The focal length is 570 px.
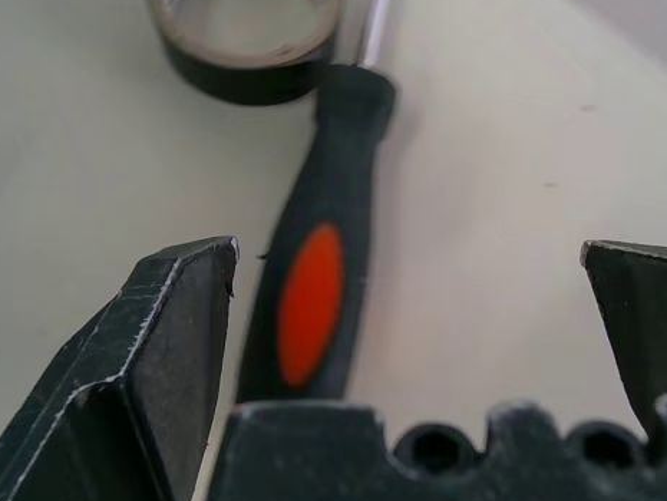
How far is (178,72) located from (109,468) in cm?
11.6

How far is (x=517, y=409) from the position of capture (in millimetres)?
59

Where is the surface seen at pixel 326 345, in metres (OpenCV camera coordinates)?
(-0.001, 0.020, 0.122)

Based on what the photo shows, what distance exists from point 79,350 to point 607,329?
0.082 meters

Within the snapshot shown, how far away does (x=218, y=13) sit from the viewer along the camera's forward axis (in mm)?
158

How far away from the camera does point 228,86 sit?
0.150 meters

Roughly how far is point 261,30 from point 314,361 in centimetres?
9.3

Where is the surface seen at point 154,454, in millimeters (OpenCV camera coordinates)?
(-20, 23, 66)

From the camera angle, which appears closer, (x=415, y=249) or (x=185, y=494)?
(x=185, y=494)

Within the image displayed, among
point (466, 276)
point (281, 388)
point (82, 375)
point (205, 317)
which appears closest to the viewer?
point (82, 375)

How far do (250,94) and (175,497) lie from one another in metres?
0.109

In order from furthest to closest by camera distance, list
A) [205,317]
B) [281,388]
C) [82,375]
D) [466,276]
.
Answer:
[466,276]
[281,388]
[205,317]
[82,375]

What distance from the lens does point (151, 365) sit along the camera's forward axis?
6.6cm

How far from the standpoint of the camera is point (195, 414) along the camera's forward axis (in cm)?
7.9

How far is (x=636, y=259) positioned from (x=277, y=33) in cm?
11.4

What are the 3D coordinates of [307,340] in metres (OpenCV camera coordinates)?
(-0.005, 0.019, 0.121)

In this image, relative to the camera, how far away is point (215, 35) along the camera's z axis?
157 millimetres

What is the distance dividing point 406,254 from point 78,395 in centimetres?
9.8

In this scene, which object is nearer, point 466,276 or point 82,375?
point 82,375

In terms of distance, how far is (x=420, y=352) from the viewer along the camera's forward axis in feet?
0.449

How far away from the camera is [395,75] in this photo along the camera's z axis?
0.160 m

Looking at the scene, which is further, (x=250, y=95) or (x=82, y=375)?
(x=250, y=95)

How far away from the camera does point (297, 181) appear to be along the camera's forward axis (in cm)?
13.9
